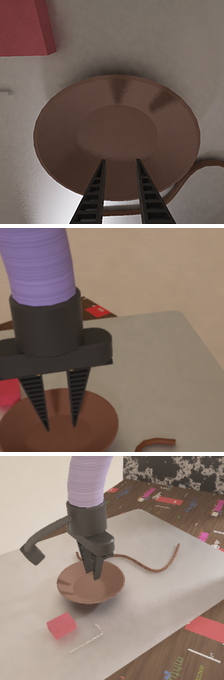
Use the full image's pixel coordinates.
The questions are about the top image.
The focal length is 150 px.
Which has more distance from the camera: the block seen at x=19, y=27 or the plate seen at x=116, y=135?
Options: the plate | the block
the plate
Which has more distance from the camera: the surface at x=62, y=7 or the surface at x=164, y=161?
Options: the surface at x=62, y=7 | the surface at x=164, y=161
the surface at x=164, y=161
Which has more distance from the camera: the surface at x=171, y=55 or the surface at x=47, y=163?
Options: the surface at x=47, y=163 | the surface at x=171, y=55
the surface at x=47, y=163
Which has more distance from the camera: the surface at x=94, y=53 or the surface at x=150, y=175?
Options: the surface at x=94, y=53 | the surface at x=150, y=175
the surface at x=150, y=175
